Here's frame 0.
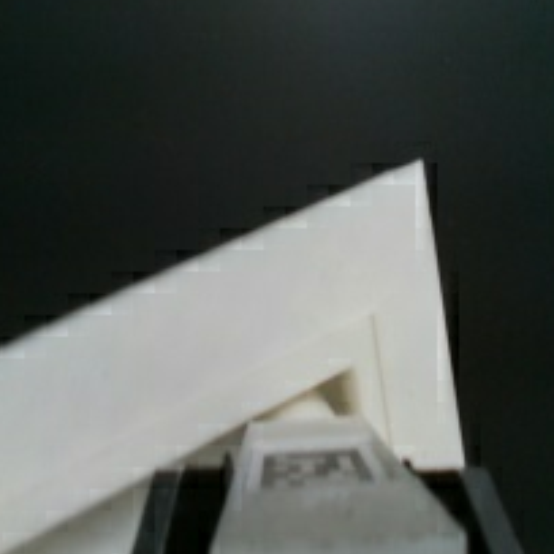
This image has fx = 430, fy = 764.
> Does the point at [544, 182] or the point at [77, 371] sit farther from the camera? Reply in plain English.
The point at [544, 182] is more distant.
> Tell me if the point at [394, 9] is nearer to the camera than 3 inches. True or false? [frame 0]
false
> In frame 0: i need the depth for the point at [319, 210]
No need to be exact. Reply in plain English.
The depth is 5 inches.
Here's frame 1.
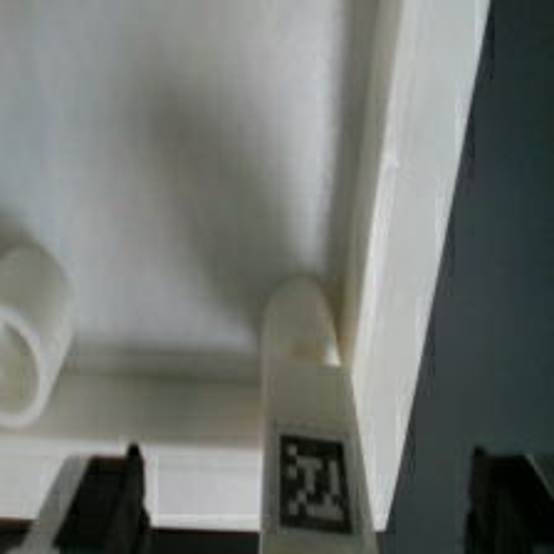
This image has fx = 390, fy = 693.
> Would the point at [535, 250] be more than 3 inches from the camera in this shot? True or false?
true
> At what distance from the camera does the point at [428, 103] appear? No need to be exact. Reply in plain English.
I'd say 5 inches.
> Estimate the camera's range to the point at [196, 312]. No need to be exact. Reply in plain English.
Close to 7 inches.
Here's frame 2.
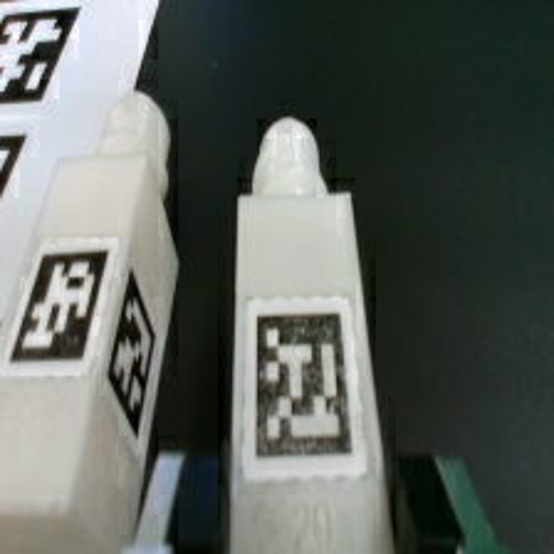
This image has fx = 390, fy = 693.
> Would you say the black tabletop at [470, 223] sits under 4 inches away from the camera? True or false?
false
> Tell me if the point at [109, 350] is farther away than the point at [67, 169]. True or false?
false
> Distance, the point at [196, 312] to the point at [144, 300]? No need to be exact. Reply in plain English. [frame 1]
Straight line: 1 inch.
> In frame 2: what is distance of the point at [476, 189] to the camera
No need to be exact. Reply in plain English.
Estimated at 6 inches.
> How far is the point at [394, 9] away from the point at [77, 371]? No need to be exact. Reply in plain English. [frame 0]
roughly 5 inches
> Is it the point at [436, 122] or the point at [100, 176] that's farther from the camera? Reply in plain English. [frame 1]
The point at [100, 176] is deeper.
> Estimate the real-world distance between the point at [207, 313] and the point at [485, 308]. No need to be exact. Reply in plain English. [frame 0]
Approximately 4 inches.
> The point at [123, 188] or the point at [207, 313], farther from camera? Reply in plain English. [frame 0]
the point at [123, 188]
